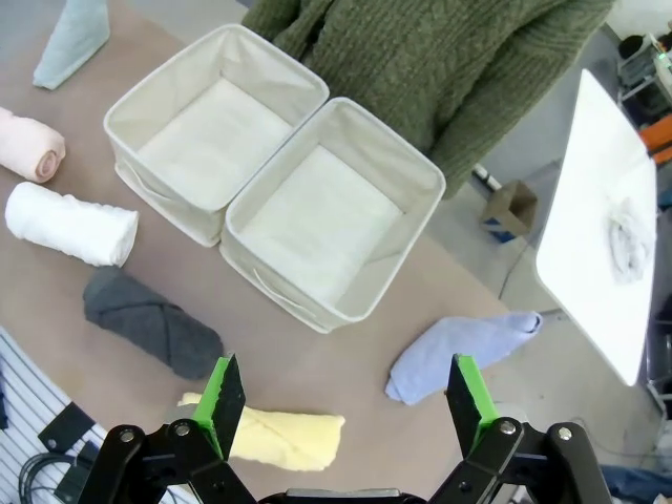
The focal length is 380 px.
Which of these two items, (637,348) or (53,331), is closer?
(53,331)

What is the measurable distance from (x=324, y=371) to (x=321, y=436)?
12.1 cm

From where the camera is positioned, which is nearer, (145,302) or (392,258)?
(145,302)

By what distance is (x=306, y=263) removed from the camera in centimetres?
60.1

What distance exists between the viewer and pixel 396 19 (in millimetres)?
465

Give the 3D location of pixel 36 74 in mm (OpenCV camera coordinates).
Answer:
(-565, -353, 487)

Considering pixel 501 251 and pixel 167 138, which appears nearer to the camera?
pixel 167 138

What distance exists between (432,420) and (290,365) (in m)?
0.27

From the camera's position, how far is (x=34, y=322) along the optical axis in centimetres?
43.6

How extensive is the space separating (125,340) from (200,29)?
1.83 metres

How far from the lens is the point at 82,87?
540 millimetres

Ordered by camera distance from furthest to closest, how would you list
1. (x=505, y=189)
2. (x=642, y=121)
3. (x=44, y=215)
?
(x=642, y=121) > (x=505, y=189) > (x=44, y=215)

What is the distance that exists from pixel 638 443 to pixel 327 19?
3.60 m

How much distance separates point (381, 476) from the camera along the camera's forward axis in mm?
558

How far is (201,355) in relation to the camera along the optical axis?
0.45 metres

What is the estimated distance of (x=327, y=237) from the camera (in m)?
0.62

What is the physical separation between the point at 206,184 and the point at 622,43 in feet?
18.68

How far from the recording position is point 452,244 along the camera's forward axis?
1.85 metres

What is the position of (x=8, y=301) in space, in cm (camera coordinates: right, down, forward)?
(-50.4, 6.2, 42.6)

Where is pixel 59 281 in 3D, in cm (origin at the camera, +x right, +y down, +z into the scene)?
(-41.8, 3.1, 46.6)

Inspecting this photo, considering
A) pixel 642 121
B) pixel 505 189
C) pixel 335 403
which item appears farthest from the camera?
pixel 642 121

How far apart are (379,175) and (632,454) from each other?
327.0 cm

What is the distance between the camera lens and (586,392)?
6.624ft
